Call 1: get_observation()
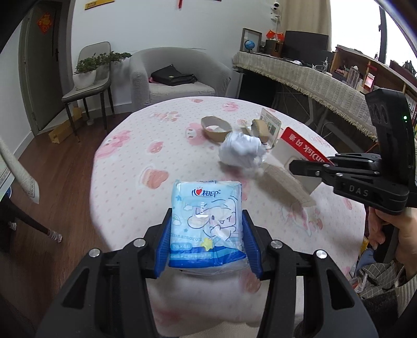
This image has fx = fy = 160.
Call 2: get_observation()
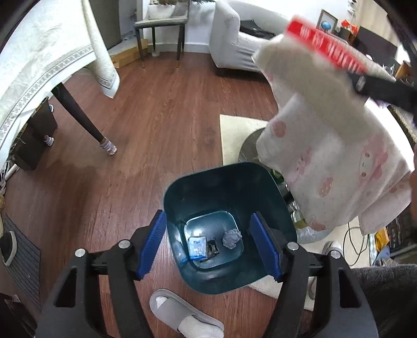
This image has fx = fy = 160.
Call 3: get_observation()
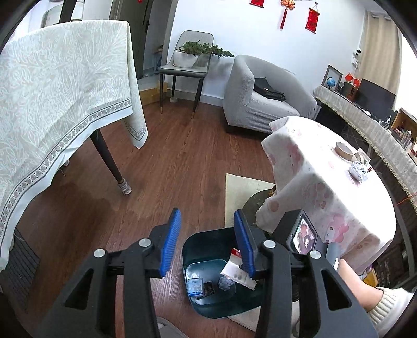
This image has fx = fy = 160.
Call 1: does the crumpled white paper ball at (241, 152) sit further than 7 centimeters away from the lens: Yes
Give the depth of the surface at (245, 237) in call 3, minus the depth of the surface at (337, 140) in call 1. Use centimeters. -77 centimeters
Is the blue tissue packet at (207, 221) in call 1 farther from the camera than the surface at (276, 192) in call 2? No
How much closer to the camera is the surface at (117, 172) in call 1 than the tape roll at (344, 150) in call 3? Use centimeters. 14 centimeters
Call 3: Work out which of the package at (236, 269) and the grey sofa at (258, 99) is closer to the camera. The package
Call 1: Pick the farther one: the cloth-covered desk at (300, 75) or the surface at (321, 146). The cloth-covered desk at (300, 75)
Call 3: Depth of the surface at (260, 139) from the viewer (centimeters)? 133 centimeters
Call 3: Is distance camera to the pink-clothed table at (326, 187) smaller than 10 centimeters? No
